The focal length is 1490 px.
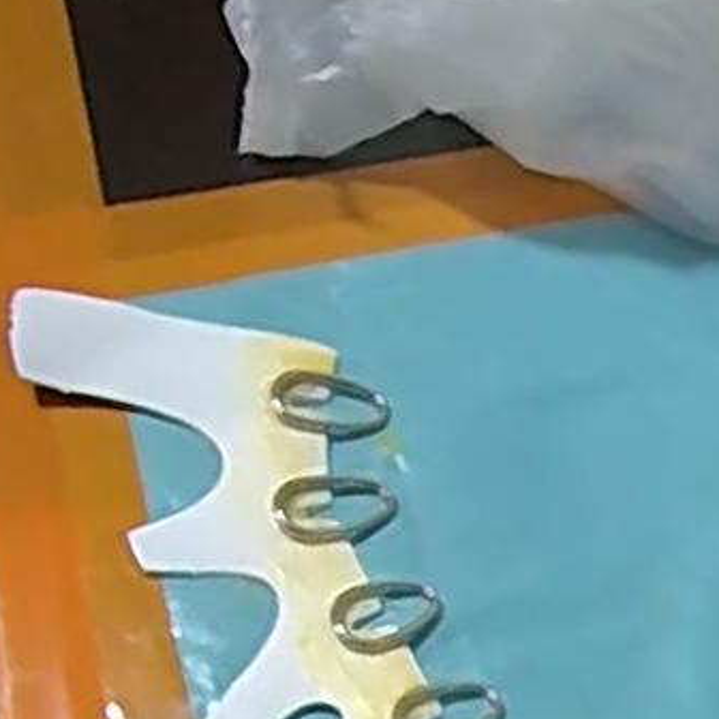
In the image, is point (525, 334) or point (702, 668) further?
point (525, 334)

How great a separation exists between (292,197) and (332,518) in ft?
0.429

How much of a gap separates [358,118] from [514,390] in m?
0.115

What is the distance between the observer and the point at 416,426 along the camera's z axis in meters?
0.435

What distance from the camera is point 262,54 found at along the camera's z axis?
0.476 meters

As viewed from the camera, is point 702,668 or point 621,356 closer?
point 702,668

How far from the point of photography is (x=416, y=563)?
405 mm

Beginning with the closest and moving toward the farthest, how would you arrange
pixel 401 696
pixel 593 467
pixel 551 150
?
pixel 401 696
pixel 593 467
pixel 551 150

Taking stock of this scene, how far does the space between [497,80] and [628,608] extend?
0.170m

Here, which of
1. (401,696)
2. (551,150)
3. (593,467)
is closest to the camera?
(401,696)

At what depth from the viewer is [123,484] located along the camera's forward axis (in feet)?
1.388

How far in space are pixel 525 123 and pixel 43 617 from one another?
21.3 cm

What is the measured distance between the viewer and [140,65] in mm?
601

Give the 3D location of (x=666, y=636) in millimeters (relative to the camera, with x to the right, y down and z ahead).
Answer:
(81, 73, 393)

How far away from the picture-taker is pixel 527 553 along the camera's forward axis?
41.0cm

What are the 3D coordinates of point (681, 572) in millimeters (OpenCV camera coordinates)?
(88, 58, 405)

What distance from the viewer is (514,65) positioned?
455 millimetres

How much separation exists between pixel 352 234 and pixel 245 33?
0.073 meters

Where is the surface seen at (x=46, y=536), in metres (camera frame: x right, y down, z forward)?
(-0.084, 0.048, 0.411)

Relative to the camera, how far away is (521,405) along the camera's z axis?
1.444 feet

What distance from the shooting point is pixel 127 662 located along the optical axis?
15.41 inches

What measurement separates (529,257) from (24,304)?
0.517 feet

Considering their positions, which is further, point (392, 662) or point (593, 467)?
point (593, 467)
